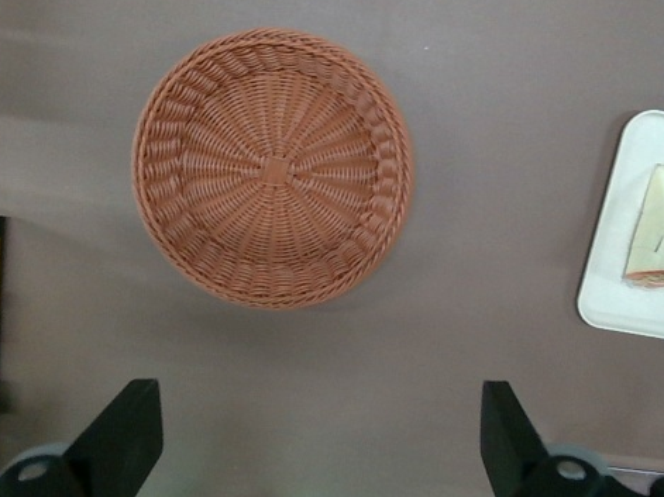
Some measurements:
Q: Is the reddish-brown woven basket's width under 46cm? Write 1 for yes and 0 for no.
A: 1
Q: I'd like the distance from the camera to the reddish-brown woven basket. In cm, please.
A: 60.7cm
